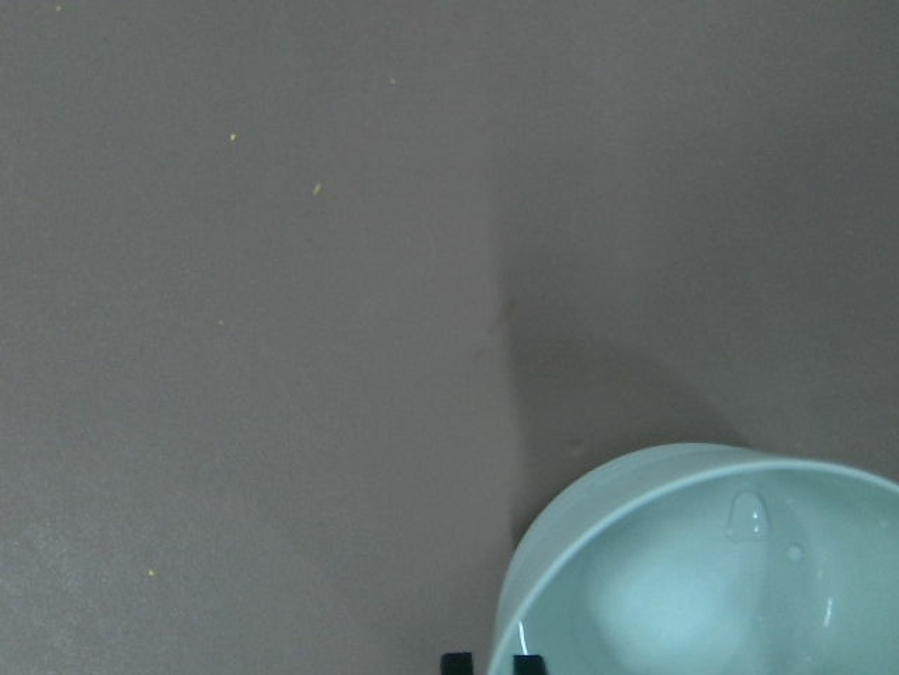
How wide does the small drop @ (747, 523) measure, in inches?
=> 0.4
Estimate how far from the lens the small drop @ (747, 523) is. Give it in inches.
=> 7.0
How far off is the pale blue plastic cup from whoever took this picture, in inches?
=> 7.0
